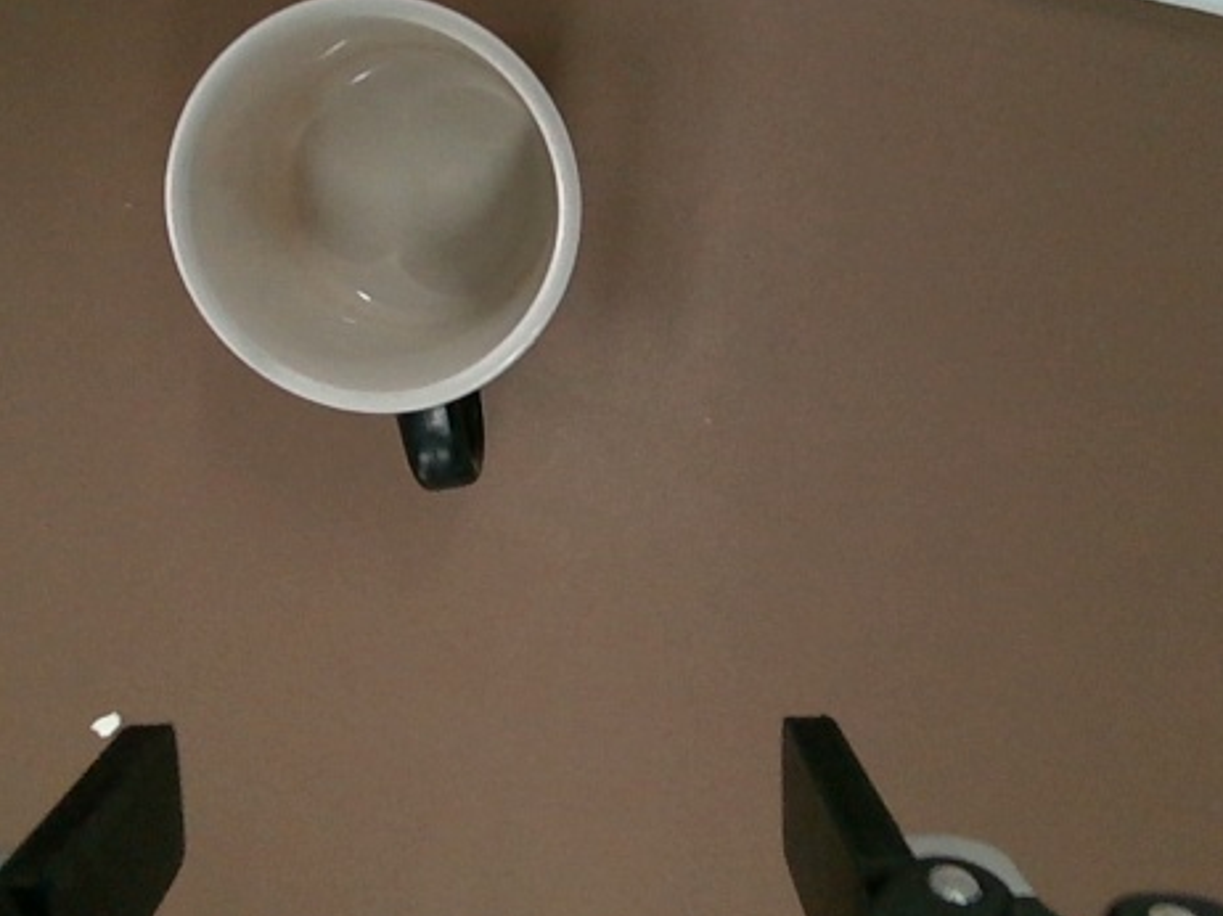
Give me the width of the mug near x=374, y=205, please.
a: 9.7 cm b: 19.1 cm
a: 9.7 cm
